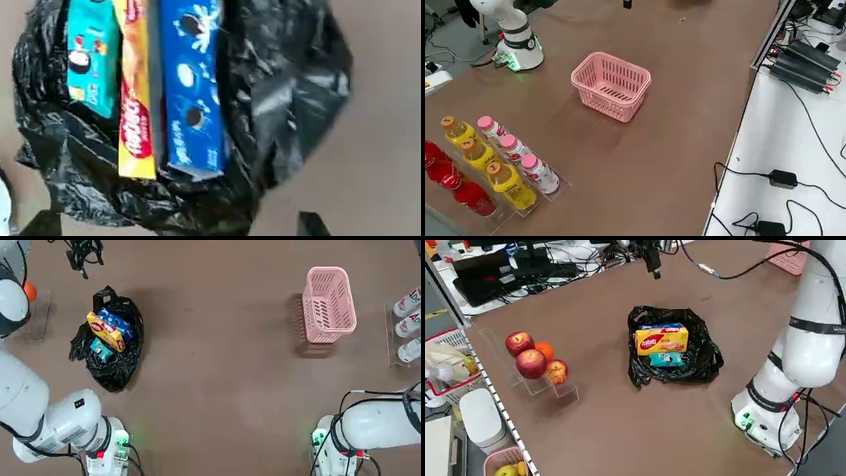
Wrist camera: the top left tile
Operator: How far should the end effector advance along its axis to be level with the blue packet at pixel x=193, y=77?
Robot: Around 0.201 metres forward.
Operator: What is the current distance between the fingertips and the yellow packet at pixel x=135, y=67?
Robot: About 0.190 metres straight-line.
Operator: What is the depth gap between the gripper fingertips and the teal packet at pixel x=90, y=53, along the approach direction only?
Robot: 0.268 metres from the fingertips.
